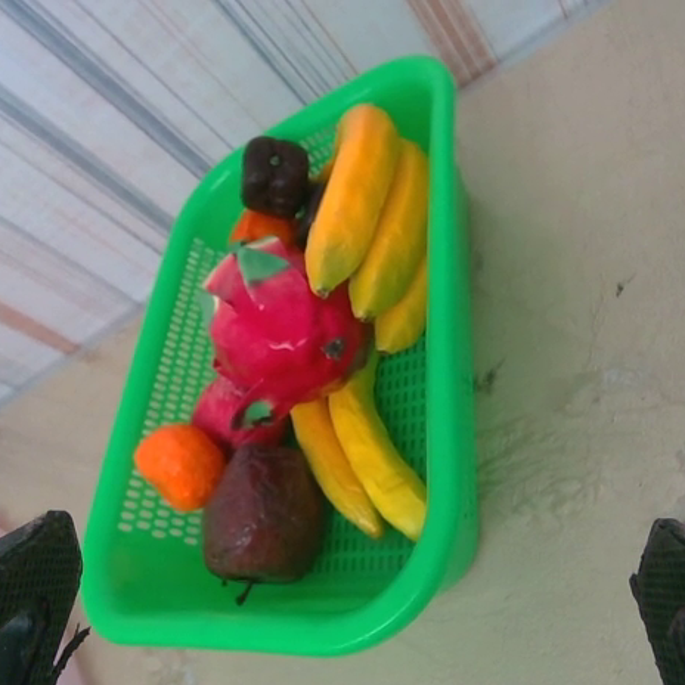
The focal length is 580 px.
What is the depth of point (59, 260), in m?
0.669
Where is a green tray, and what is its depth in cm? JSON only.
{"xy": [149, 591], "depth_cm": 35.9}
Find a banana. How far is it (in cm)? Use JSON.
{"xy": [315, 431], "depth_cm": 37.5}
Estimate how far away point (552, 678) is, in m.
0.268
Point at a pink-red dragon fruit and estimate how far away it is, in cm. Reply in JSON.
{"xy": [288, 343], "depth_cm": 31.0}
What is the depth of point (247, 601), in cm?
36.4
